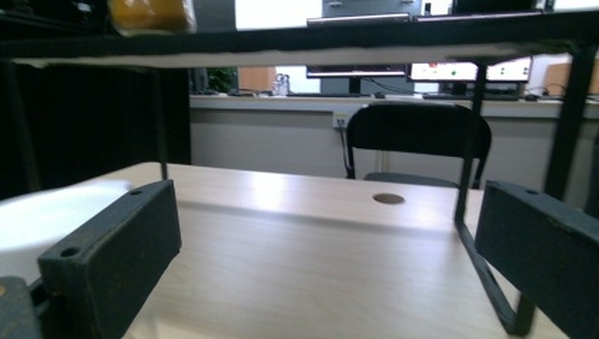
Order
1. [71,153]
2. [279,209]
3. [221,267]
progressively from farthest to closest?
[71,153] → [279,209] → [221,267]

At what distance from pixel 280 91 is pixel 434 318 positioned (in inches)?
71.33

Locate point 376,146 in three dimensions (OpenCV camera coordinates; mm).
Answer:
(255, -76, 1016)

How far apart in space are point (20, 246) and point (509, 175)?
174.4 cm

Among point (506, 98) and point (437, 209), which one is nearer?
point (437, 209)

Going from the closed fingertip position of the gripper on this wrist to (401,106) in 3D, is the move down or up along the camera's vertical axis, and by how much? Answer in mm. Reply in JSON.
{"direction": "up", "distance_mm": 196}

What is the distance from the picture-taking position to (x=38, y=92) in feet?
3.988

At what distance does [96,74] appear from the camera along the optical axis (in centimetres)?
142.4

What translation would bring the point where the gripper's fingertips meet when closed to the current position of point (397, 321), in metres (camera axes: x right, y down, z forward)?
(0.077, 0.126, 0.153)

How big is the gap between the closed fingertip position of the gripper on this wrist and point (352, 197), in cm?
44.8

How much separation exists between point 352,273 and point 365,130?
2.396ft

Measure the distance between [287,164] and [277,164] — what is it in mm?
60

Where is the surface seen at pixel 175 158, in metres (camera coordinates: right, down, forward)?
(-0.632, -0.053, 1.578)

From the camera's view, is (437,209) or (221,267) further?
(437,209)

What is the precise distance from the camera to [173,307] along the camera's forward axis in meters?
0.276

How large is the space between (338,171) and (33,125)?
1.370 meters

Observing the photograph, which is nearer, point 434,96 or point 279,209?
point 279,209

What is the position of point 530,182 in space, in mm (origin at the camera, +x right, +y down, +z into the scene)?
(1100, 65, 1451)

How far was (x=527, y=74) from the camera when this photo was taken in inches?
60.77

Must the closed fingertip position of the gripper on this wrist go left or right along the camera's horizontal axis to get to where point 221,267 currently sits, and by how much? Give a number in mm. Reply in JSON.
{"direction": "left", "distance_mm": 95}

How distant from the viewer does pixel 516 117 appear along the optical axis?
4.603ft

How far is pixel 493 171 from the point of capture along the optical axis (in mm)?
1483

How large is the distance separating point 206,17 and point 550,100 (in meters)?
3.666

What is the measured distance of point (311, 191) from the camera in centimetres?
57.3

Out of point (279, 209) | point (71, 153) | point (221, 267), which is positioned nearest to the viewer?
point (221, 267)

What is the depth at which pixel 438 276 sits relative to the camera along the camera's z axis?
12.98 inches

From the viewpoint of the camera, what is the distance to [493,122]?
1.431 meters
